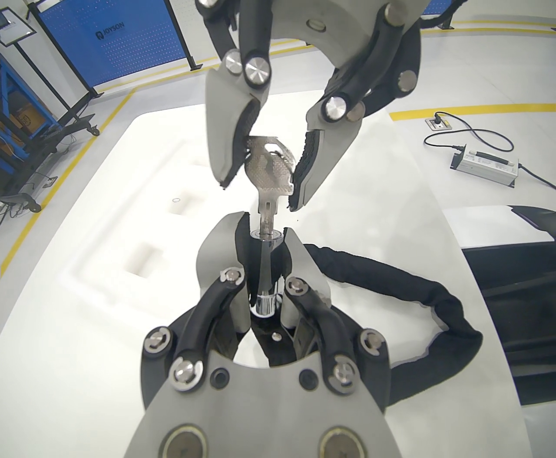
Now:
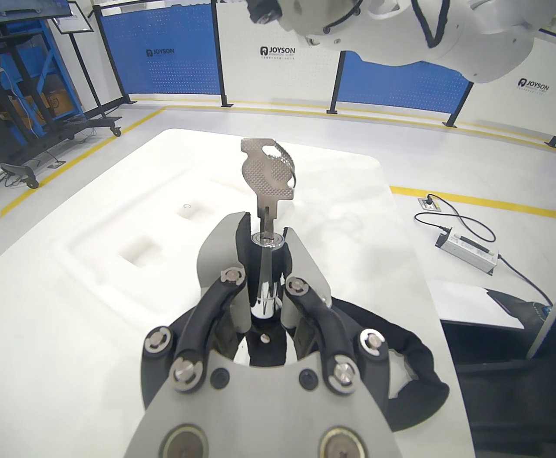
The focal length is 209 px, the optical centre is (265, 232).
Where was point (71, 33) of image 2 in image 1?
[15, 42]
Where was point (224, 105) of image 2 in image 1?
[193, 68]
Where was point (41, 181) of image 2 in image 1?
[42, 203]
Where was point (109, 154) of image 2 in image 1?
[95, 156]
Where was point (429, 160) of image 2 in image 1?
[431, 72]
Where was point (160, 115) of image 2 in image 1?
[131, 99]
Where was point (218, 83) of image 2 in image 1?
[180, 44]
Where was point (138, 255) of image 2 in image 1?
[143, 264]
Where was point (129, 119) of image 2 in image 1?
[102, 114]
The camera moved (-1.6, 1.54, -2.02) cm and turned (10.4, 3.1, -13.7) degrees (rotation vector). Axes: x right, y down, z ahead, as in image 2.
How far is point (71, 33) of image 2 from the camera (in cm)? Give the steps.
In image 1: (15, 42)
Lens distortion: too large to triangulate
Depth ≈ 177.5 cm
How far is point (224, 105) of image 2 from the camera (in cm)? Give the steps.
In image 1: (193, 68)
Lens distortion: too large to triangulate
Depth ≈ 286.8 cm
